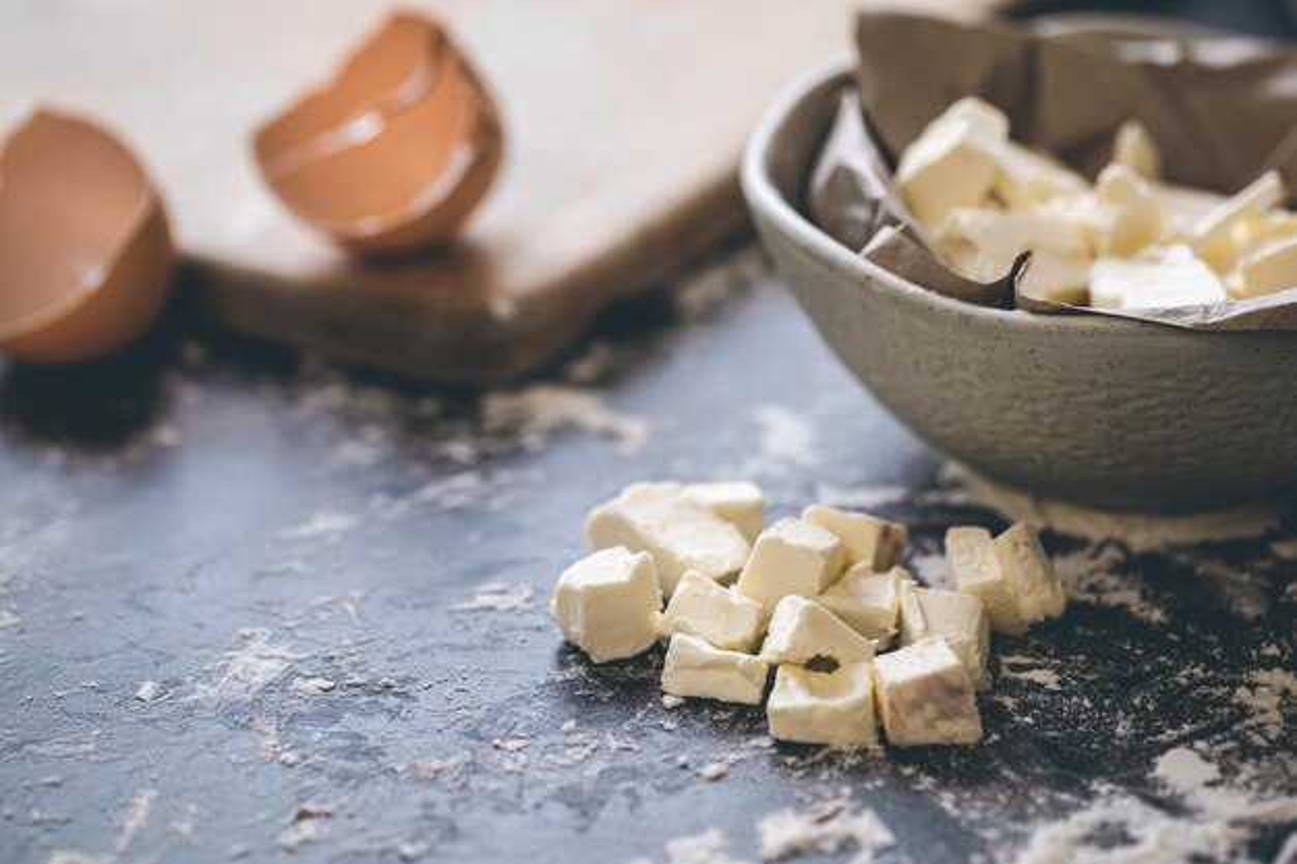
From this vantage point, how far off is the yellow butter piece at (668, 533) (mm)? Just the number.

445

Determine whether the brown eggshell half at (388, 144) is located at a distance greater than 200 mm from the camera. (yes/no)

Yes.

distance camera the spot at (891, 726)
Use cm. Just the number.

40.3

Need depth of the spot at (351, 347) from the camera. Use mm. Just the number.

543

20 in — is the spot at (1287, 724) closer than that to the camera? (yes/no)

Yes.

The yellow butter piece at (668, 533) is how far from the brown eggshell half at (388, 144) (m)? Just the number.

0.145

